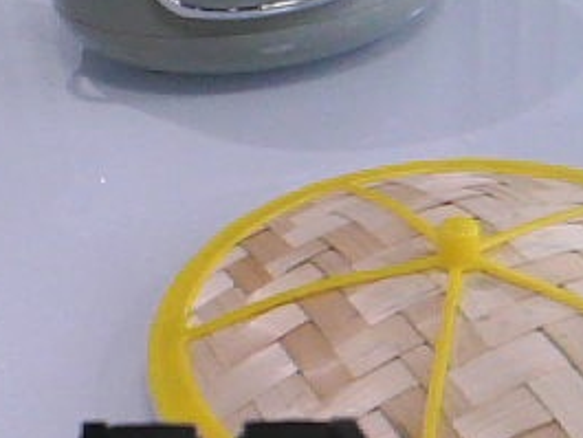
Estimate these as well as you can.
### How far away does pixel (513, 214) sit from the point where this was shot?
40.1 centimetres

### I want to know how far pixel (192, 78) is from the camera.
62.8 centimetres

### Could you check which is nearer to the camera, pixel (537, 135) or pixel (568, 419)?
Pixel (568, 419)

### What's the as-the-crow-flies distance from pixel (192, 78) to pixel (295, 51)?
7.4 centimetres

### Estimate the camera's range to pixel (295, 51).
58.5 centimetres

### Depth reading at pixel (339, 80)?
60.5 centimetres

